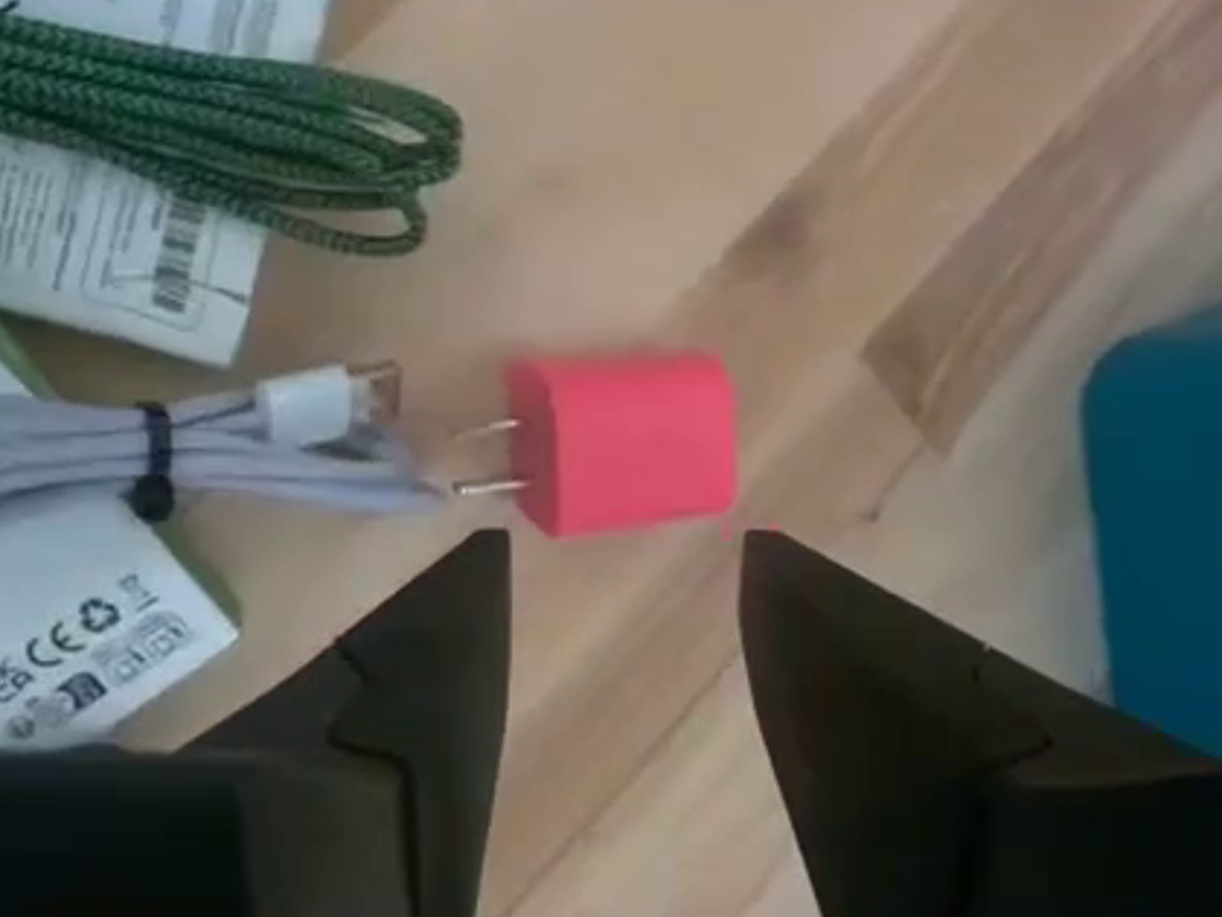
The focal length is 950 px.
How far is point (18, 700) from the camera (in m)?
0.17
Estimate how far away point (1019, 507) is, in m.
0.26
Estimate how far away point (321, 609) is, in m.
0.20
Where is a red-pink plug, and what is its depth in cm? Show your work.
Location: (618, 441)
Edge pixels: (512, 448), (736, 440)
Apparent span = √((736 - 512)² + (448 - 440)²) = 224 px
Real span ≈ 4.6 cm
Depth = focal length · real span / apparent span = 950 · 4.6 / 224 = 19.5 cm
